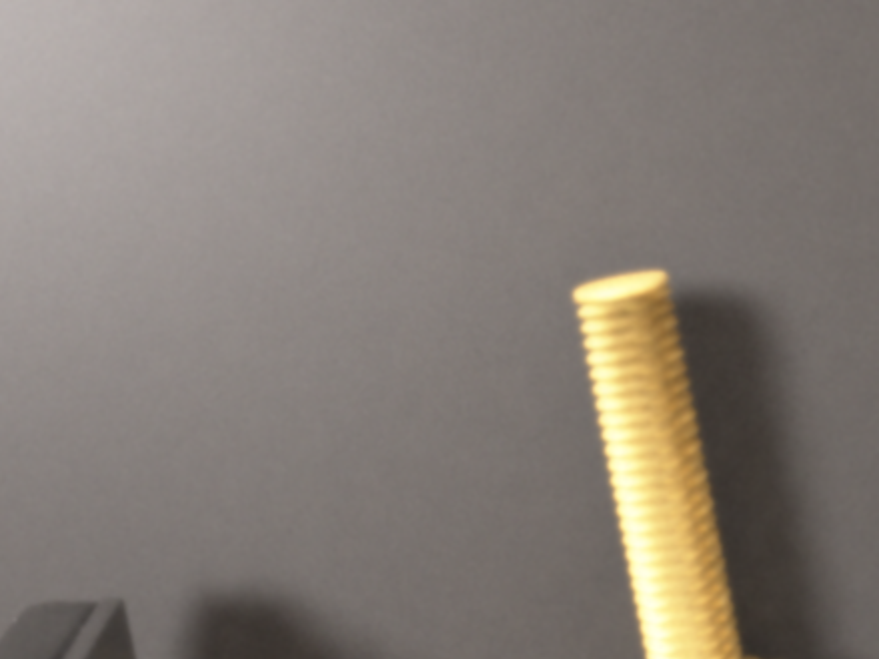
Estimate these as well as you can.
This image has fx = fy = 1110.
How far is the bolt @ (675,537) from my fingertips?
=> 12 mm
